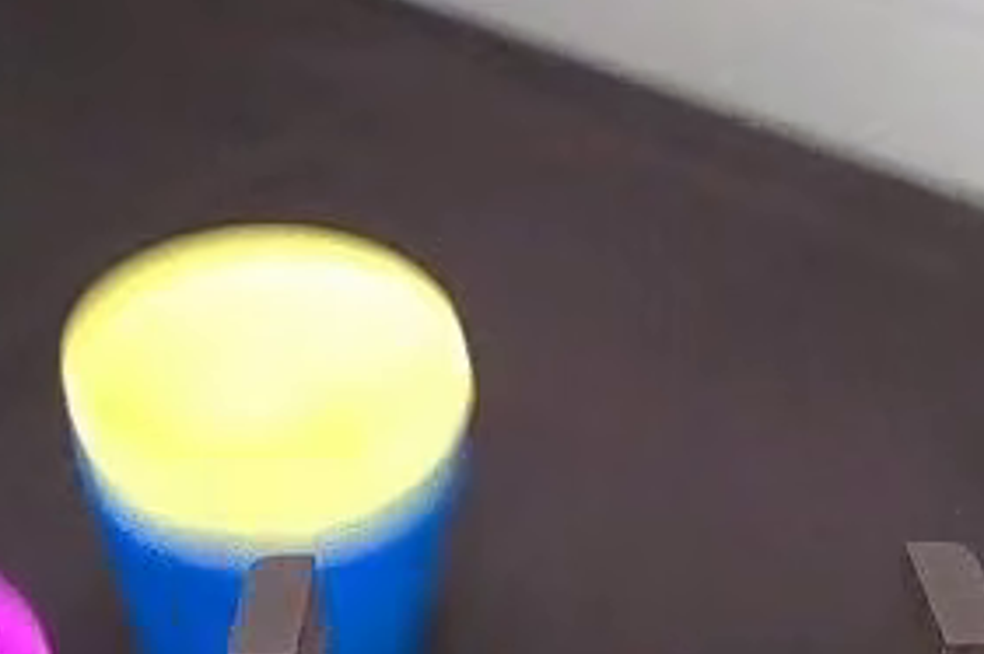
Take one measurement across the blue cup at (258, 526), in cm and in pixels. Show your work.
Actual span ≈ 5.2 cm
Opposite edges: (103, 526), (442, 526)
Apparent span = 442 - 103 = 339 px
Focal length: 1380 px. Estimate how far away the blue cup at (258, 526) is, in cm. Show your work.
Depth = focal length * actual span / apparent span = 1380 * 5.2 / 339 = 21.2 cm
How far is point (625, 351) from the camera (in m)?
0.383
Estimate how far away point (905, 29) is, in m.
0.723
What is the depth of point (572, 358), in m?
0.378
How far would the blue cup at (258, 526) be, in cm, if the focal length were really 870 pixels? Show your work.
Depth = focal length * actual span / apparent span = 870 * 5.2 / 339 = 13.3 cm
